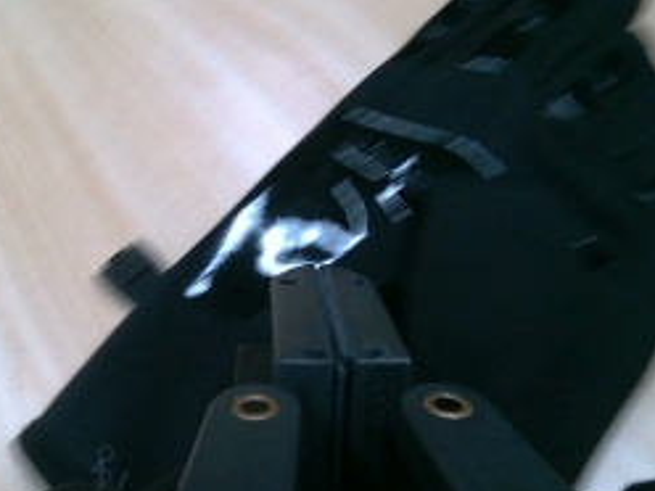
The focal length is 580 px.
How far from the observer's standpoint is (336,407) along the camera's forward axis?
7.5 cm

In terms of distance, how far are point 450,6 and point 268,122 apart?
6.7 cm

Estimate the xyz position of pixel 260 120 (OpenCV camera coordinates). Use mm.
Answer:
(-20, -36, 166)

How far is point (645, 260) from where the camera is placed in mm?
132

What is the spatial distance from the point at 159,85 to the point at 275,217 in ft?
0.213

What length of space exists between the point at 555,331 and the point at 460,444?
0.065m

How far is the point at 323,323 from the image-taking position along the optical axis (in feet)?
0.274

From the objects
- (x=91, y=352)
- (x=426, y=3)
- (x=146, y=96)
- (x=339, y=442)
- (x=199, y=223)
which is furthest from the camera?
(x=426, y=3)

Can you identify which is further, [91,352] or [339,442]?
[91,352]

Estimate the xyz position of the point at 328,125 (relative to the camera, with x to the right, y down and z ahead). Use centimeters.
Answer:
(0.0, -3.3, 15.9)

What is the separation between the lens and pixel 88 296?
0.136 meters

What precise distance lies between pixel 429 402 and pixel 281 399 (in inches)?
0.69

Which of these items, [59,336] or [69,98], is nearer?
[59,336]

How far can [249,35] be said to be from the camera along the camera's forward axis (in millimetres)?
183

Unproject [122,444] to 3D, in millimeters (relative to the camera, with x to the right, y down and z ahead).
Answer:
(-37, 36, 98)

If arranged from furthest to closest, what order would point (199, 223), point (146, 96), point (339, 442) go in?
point (146, 96)
point (199, 223)
point (339, 442)

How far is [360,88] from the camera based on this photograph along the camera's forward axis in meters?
0.169

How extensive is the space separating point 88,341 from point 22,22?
0.116m

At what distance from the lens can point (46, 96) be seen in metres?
0.165

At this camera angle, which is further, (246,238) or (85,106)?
(85,106)

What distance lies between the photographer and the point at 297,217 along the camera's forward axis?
0.453 ft

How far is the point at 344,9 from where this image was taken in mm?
191

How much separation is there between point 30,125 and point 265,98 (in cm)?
6.9
